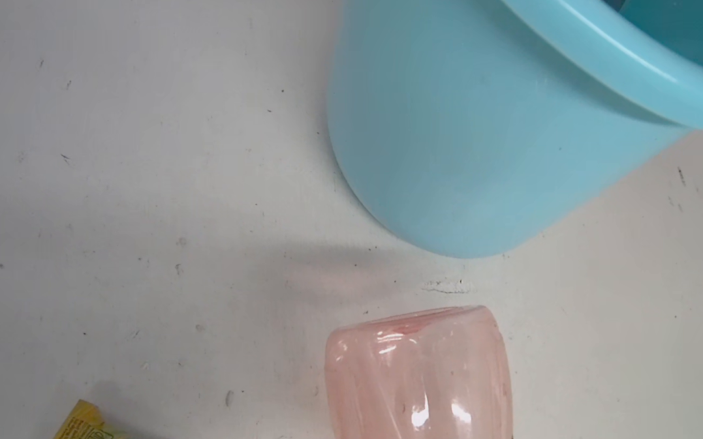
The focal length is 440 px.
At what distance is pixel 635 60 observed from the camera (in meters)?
0.13

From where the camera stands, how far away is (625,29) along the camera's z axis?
129mm

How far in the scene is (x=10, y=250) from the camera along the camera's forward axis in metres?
0.23

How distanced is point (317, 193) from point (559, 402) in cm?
21.0

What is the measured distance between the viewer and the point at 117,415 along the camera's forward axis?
209 mm

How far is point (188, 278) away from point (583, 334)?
27.4cm

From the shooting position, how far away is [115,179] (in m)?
0.26

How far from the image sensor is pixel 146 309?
9.21 inches

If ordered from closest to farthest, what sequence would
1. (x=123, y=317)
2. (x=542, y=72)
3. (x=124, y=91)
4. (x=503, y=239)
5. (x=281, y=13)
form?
(x=542, y=72), (x=123, y=317), (x=503, y=239), (x=124, y=91), (x=281, y=13)

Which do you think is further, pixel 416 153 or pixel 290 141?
pixel 290 141

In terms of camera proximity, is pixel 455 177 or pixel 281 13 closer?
pixel 455 177

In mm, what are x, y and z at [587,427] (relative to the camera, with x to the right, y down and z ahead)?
(164, 134, 272)

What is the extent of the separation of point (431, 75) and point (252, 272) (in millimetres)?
143

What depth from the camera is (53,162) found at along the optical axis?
0.846ft

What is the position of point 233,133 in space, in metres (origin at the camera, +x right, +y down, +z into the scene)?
(-0.071, -0.047, 0.296)

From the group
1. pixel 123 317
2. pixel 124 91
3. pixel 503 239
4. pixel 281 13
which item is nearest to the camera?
pixel 123 317

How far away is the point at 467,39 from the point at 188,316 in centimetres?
18.3

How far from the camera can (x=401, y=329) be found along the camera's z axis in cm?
19.3

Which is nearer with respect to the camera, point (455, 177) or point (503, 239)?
point (455, 177)

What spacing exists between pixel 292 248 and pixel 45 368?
13.2cm

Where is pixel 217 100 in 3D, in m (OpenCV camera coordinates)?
(-0.082, -0.067, 0.304)

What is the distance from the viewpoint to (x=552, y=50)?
5.57 inches

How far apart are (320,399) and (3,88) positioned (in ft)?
0.75
